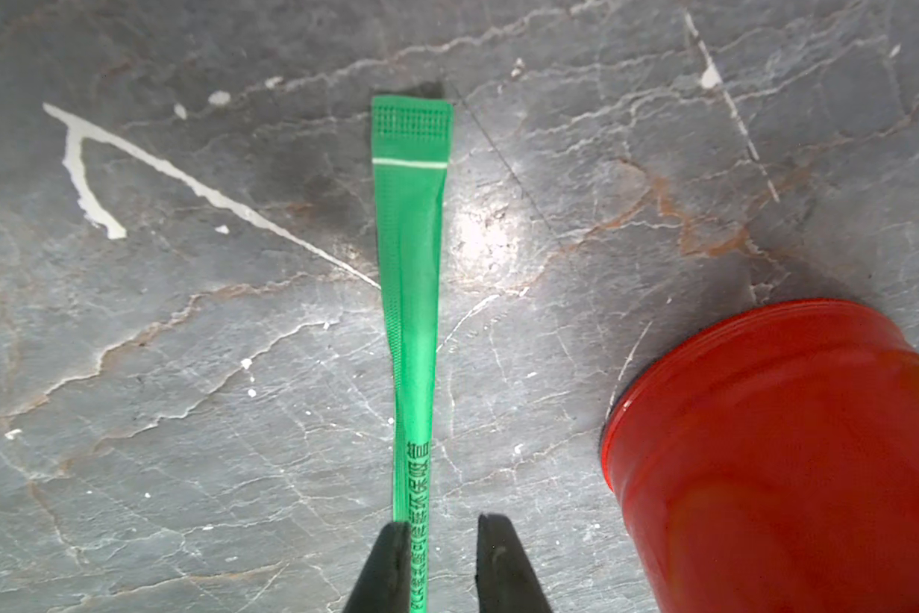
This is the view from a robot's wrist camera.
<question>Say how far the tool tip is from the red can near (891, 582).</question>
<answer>Around 0.074 meters, I'd say.</answer>
